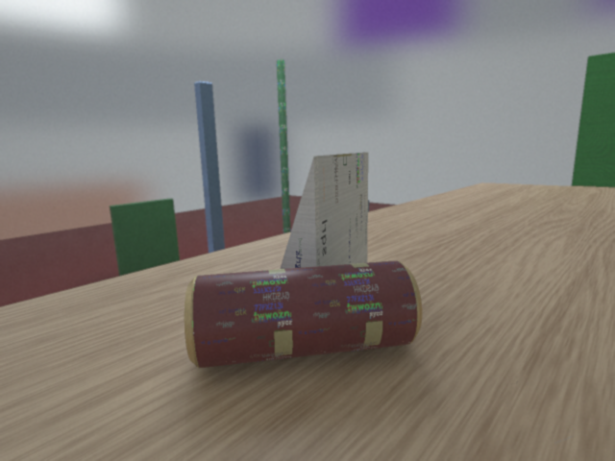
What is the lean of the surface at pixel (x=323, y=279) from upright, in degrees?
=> 63
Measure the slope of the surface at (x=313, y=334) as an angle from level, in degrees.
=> 84
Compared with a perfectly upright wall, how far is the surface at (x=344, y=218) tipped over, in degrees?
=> 0
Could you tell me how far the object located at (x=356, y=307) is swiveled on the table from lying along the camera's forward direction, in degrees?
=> 81
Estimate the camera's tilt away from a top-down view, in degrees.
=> 78
